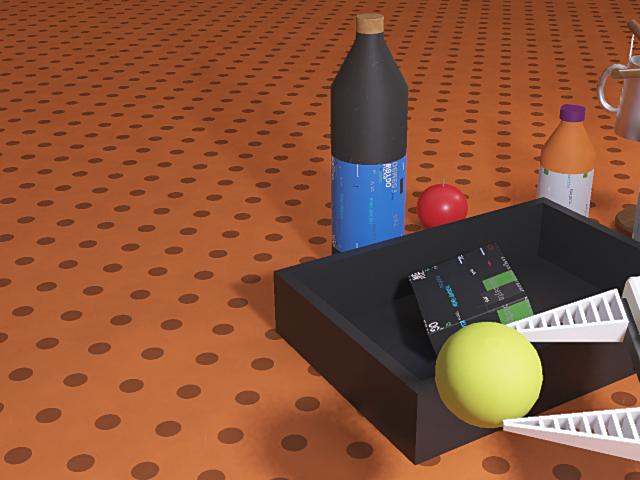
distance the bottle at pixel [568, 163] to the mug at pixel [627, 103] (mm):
200
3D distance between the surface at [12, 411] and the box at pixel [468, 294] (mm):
462
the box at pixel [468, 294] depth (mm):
921
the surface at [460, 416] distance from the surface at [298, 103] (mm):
1238
